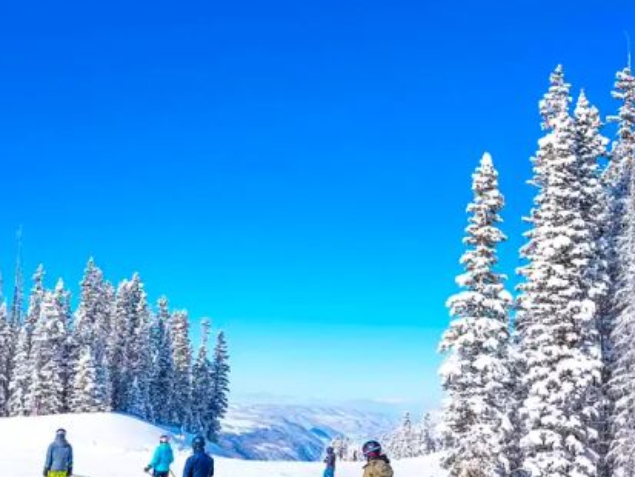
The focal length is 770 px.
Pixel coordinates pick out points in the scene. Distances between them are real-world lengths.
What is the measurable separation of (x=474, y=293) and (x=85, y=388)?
42993 mm

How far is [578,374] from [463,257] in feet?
28.3

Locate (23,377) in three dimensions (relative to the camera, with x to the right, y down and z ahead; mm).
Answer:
(-27589, 13071, 70888)

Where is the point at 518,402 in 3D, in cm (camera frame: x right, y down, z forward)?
(1007, 823, 3949)

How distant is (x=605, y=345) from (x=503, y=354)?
15.9ft

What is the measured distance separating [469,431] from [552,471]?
17.6ft

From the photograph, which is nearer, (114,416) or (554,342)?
(554,342)

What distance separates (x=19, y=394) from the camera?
70597 millimetres

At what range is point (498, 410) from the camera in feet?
115

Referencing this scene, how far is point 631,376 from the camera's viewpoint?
102ft

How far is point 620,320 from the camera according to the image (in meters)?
32.1

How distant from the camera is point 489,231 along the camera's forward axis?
37.6 meters

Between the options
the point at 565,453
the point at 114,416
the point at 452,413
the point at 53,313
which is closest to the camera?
the point at 565,453

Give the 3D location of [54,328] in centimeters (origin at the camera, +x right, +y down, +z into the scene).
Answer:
(-2375, 812, 6838)

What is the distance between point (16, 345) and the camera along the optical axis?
77.0 metres

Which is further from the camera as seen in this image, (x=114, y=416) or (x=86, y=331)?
(x=86, y=331)

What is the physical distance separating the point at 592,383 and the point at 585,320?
260cm

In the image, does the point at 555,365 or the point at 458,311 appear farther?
the point at 458,311

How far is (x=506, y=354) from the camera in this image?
123 ft

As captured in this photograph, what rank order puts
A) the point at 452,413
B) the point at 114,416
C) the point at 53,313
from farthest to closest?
the point at 53,313 → the point at 114,416 → the point at 452,413

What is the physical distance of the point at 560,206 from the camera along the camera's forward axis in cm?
3364

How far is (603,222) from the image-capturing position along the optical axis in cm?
3513

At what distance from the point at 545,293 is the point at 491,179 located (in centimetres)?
751
